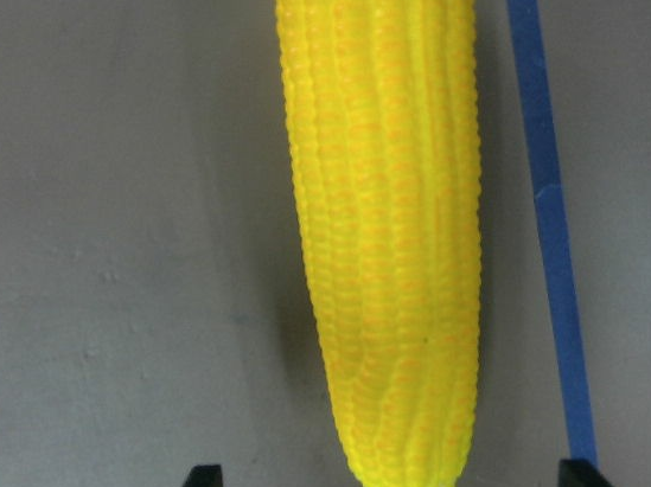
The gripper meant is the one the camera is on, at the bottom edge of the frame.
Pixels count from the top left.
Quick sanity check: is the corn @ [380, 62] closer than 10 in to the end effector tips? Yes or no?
yes

